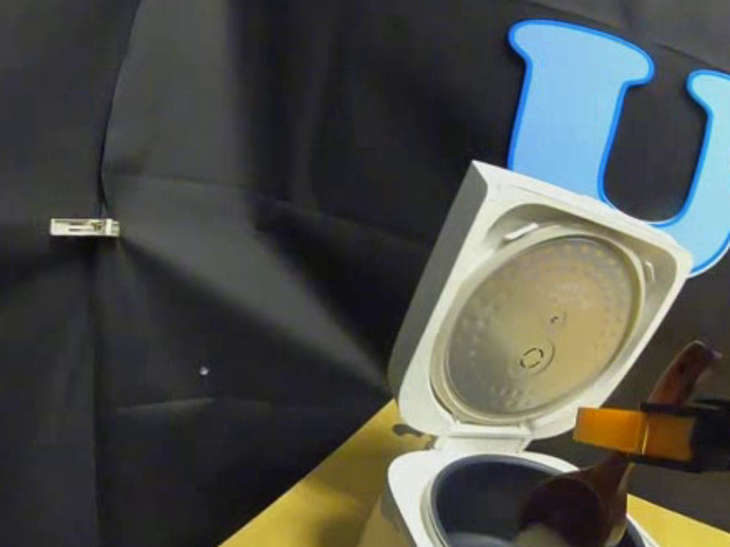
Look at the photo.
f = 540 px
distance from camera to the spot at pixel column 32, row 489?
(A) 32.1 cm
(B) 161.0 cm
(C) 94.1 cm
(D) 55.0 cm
(D)
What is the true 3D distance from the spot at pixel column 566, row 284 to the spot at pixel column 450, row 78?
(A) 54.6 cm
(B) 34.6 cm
(B)
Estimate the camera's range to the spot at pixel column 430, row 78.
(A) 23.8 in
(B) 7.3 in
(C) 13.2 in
(A)
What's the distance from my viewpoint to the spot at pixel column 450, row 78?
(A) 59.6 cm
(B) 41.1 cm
(A)
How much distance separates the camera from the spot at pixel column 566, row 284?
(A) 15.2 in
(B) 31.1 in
(A)
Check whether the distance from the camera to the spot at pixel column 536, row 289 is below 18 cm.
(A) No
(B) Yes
(A)
